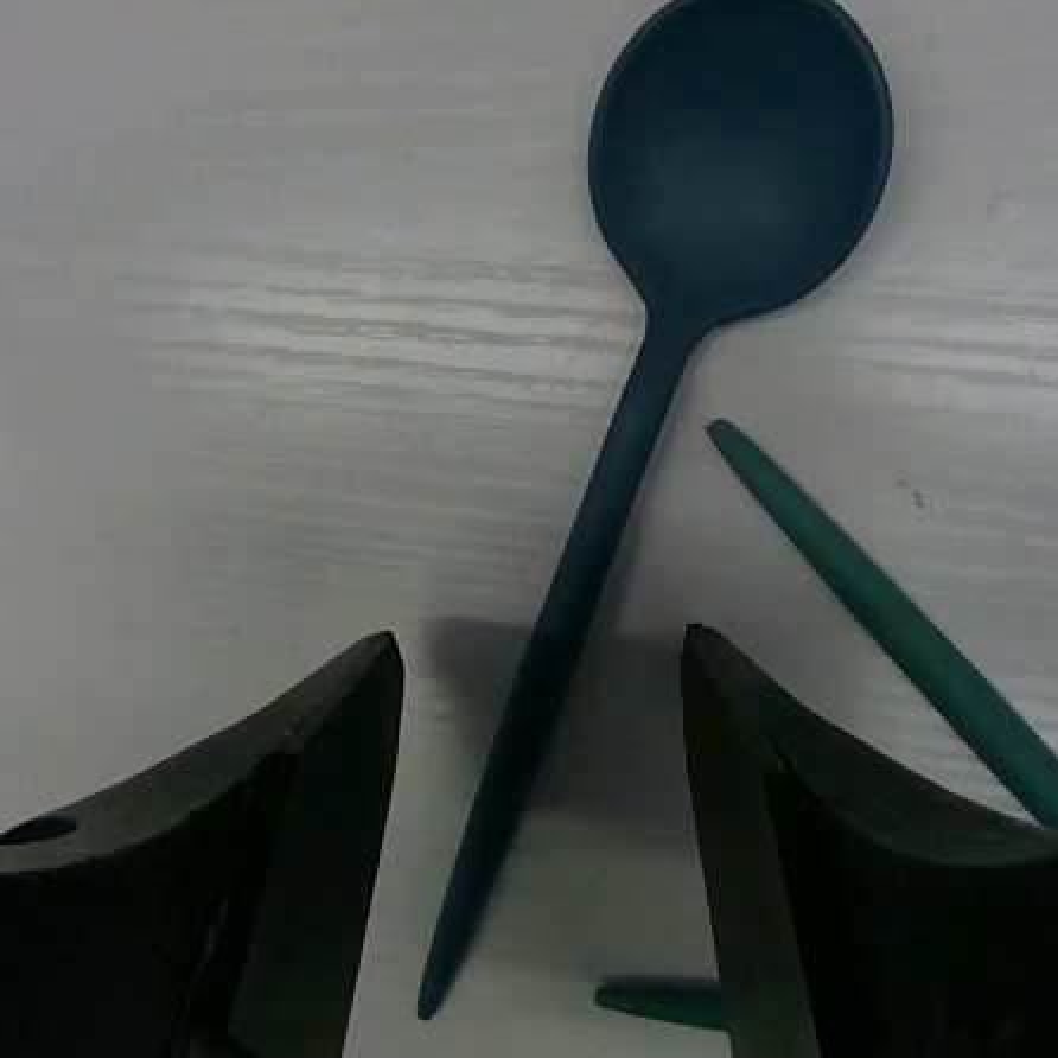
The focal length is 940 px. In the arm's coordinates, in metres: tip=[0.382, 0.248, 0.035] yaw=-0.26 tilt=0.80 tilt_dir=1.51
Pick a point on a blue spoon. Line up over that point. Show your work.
Blue spoon: at (741, 129)
Spot straight below the gripper: (545, 650)
Error right in the image ≈ 0.031 m
Error up in the image ≈ 0.074 m
Image right, in the arm's axes = (cos(yaw), sin(yaw)) = (cos(-0.26), sin(-0.26)) = (0.966, -0.257)
Image up, in the arm's axes = (-sin(yaw), cos(yaw)) = (0.257, 0.966)
Move = error right × image right + error up × image up = 0.031 × (0.966, -0.257) + 0.074 × (0.257, 0.966) = (0.049, 0.064) m
Goal = tip + move = (0.382, 0.248) + (0.049, 0.064) = (0.431, 0.312) m
Length of the move = √(0.049² + 0.064²) = 0.081 m
Lined up to begin with (within 0.02 m)? 0.081 ≥ 0.02, so no
